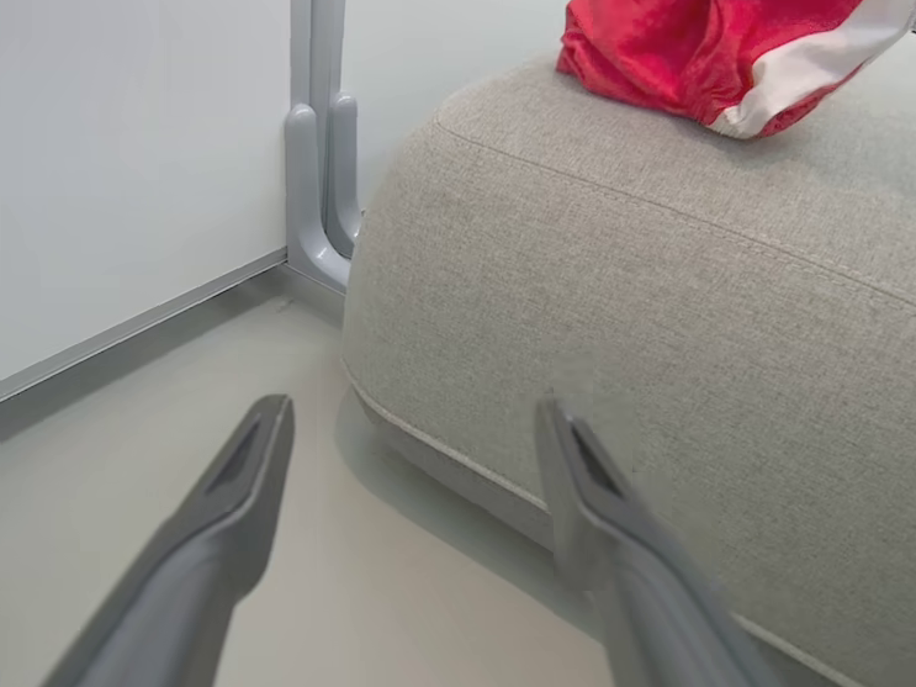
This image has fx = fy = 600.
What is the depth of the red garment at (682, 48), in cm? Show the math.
Physical size ≈ 16.7 cm
Endpoints: (562, 48), (884, 48)
Size in the image = 884 - 562 = 322 px
Depth = focal length · physical size / size in the image = 600 · 16.7 / 322 = 31.1 cm
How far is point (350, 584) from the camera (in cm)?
48.0
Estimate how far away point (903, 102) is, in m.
0.38
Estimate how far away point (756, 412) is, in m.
0.30
